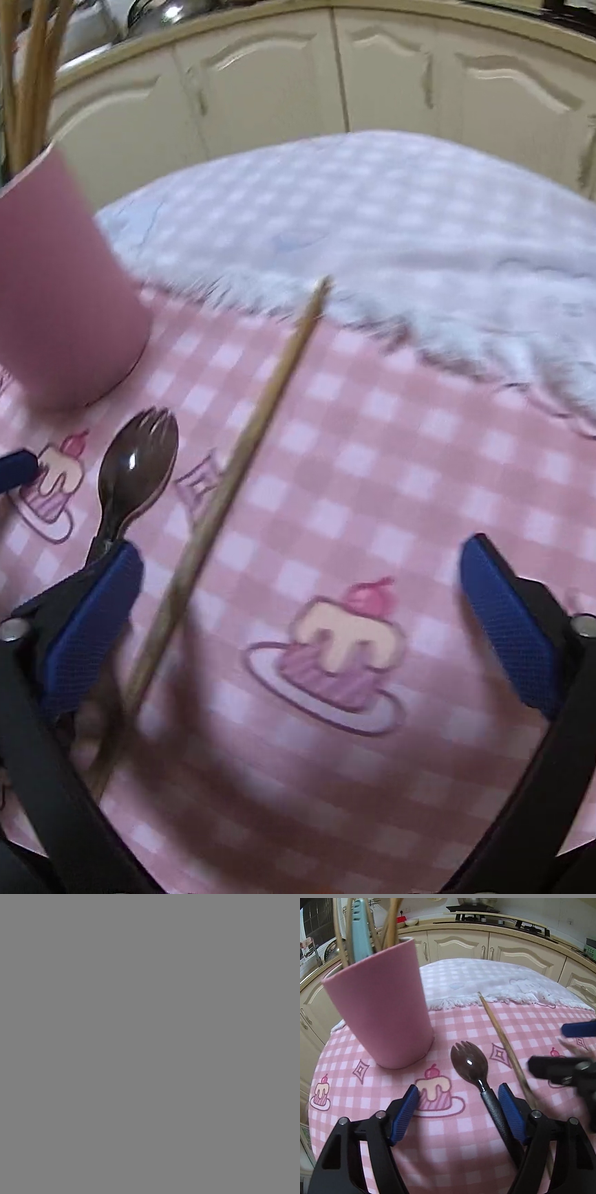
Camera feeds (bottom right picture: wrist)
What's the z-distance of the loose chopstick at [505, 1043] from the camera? 5.8 inches
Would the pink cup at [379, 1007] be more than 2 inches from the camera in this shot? yes
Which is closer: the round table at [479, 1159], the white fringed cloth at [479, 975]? the round table
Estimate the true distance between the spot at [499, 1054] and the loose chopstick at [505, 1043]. 0.6 inches
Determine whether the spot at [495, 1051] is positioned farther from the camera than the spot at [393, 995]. yes
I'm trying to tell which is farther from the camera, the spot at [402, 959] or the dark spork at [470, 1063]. the dark spork at [470, 1063]
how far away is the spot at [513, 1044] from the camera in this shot 5.8 inches
